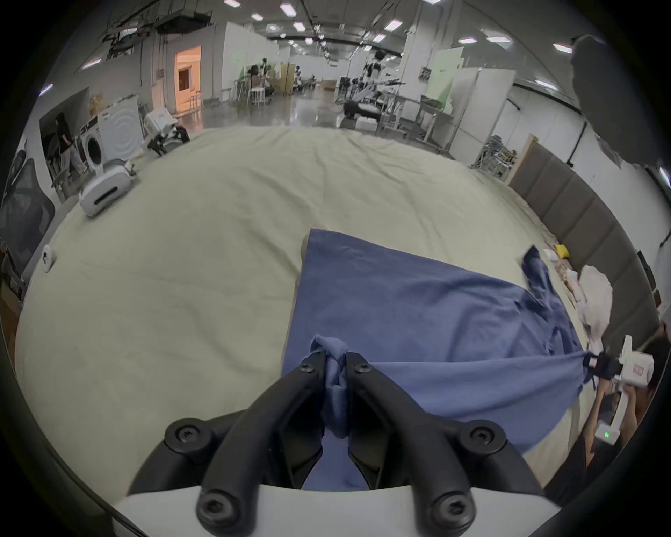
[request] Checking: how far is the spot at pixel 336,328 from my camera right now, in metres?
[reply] 0.189 m
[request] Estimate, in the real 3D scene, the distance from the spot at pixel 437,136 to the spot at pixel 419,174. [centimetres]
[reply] 380.6 cm
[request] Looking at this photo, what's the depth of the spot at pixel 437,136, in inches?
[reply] 117.4 in
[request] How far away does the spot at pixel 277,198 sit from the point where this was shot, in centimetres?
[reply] 31.6 cm
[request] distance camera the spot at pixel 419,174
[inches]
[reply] 19.8 in
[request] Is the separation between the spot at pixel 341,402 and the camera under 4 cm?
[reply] No
